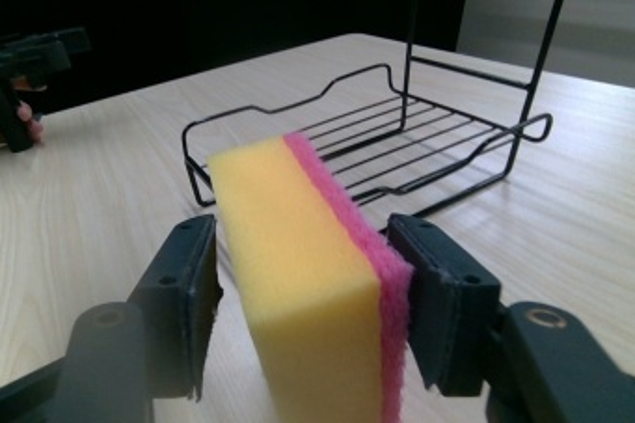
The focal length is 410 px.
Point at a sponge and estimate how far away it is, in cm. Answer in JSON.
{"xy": [321, 272], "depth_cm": 7.6}
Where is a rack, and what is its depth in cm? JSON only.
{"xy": [397, 142], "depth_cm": 34.0}
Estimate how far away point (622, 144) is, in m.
0.296
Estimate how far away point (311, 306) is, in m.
0.073
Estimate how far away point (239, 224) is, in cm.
9.4
